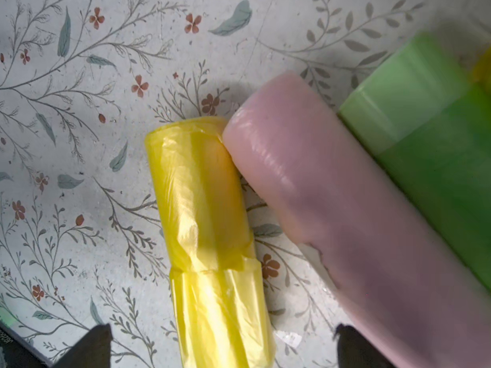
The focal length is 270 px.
Input: In the camera image, which side of the gripper is the pink roll near (352, 224) on: left or right?
Output: right
Input: Does the gripper's pointing line miss the green roll near (475, 187) by more than 43 millimetres?
Output: yes
